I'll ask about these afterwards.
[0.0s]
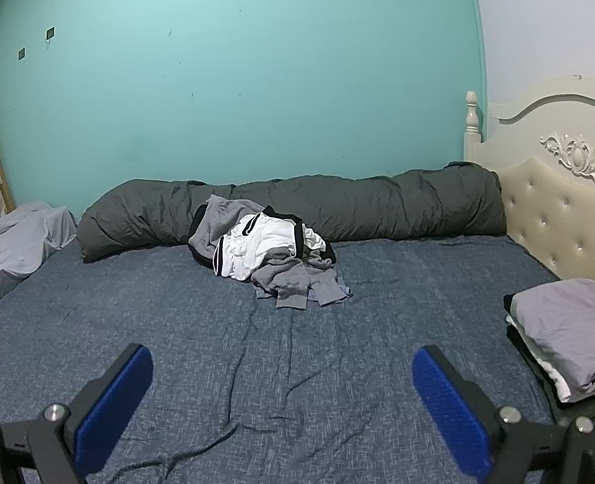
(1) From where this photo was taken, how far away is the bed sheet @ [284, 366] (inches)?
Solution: Approximately 23.9 in.
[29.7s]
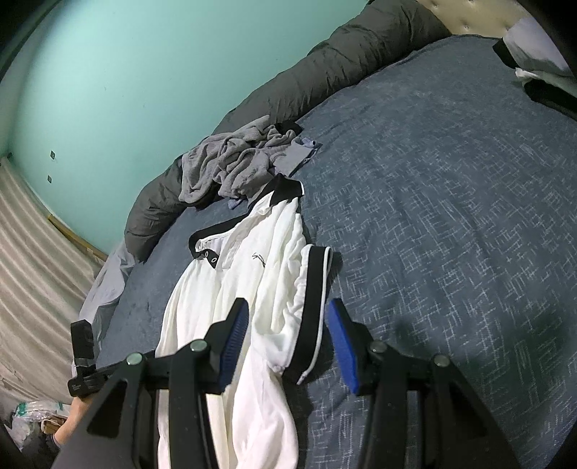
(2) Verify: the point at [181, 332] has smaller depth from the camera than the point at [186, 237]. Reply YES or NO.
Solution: YES.
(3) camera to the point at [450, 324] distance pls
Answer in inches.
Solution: Approximately 4.7 in.
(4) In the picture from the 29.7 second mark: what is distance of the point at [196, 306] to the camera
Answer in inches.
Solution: Approximately 13.3 in.
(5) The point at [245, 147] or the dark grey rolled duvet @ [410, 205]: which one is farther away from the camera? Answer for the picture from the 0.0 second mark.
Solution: The point at [245, 147].
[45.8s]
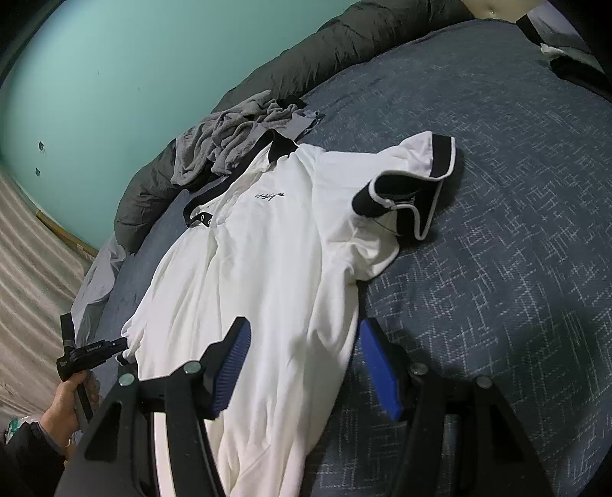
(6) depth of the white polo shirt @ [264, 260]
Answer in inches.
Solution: Approximately 8.5 in.
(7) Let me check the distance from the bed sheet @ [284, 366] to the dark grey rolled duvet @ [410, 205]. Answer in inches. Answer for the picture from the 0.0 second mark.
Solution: Approximately 30.5 in.
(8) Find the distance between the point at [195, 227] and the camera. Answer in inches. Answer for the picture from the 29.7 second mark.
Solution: Approximately 25.7 in.
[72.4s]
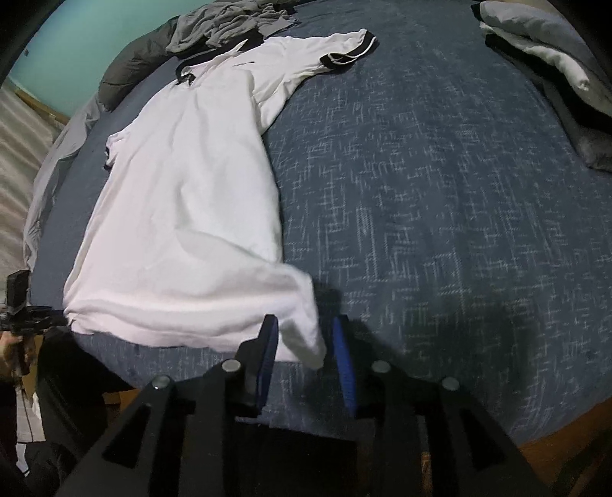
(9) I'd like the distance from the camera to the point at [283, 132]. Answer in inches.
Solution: Approximately 9.1 in.
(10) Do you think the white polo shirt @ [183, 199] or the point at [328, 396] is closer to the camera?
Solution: The point at [328, 396].
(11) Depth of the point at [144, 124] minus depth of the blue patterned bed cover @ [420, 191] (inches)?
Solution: Approximately 8.8 in.
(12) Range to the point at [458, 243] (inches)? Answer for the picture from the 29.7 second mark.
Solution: Approximately 5.7 in.
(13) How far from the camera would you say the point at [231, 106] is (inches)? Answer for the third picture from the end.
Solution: Approximately 36.5 in.
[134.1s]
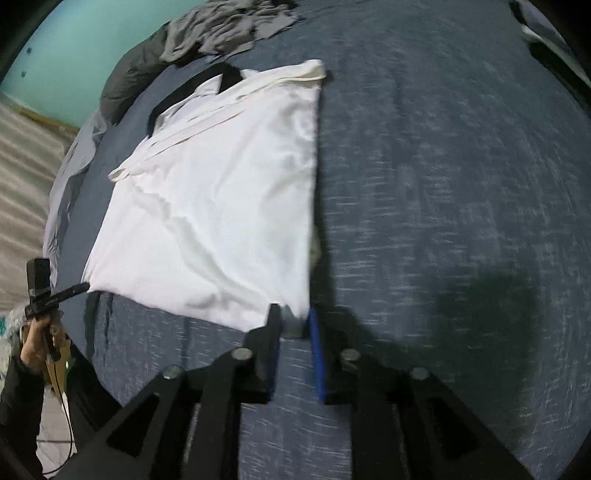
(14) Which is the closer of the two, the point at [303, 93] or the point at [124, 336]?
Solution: The point at [303, 93].
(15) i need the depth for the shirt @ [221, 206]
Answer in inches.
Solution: Approximately 7.9 in.
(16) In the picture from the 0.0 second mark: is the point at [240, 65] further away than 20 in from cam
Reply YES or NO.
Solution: YES.
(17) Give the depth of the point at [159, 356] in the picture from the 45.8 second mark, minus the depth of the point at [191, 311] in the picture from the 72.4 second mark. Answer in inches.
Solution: 3.3 in.
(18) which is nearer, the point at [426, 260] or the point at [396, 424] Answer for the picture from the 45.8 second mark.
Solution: The point at [396, 424].
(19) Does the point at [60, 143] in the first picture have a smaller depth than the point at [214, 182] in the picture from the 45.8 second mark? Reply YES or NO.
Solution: NO.
